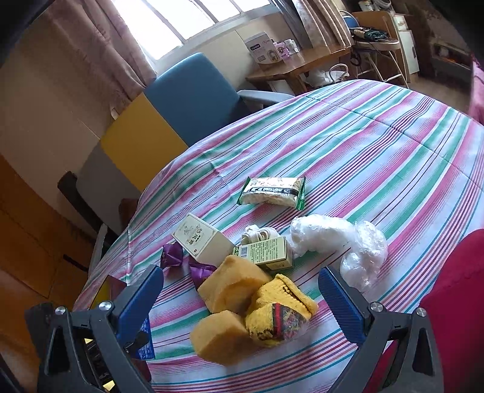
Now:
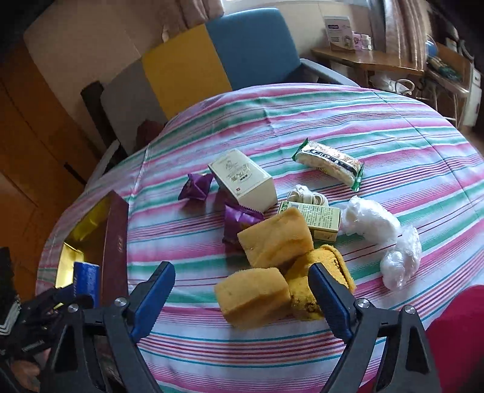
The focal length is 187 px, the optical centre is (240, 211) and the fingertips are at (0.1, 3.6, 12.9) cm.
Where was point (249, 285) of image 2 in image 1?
[209, 328]
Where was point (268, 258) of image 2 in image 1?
[223, 303]
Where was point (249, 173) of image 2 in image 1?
[201, 234]
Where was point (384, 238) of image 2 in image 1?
[337, 246]
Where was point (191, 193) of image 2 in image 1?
[167, 262]
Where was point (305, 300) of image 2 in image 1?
[256, 330]
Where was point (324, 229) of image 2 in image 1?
[273, 261]
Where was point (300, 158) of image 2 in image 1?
[245, 200]
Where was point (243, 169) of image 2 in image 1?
[196, 231]
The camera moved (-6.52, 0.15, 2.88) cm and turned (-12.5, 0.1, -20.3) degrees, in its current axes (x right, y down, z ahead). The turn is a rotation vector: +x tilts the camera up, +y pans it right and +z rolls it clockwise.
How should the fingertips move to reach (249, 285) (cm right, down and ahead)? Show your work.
Match in image 1: (209, 328)
Lens distortion: too large to triangulate
Depth ~ 13.3 cm
Right of the camera ~ 0.7 cm
Down from the camera ~ 5.5 cm
Offset = (right, down, depth) - fingertips = (0.7, 5.5, 13.3) - (0.1, 3.6, 12.9) = (0.6, 1.9, 0.4) cm
Between the fingers? no
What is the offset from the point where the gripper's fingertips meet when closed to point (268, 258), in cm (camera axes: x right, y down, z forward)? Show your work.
Match in image 1: (223, 303)
Lens distortion: too large to triangulate
Depth ~ 15.1 cm
Right of the camera = (x - centre x) * depth / focal length = (268 - 240) * 15.1 / 187 = 2.3 cm
Down from the camera = (y - centre y) * depth / focal length = (258 - 211) * 15.1 / 187 = 3.8 cm
Offset = (right, down, depth) - fingertips = (2.3, 3.8, 15.1) - (0.1, 3.6, 12.9) = (2.2, 0.2, 2.2) cm
Between the fingers? no
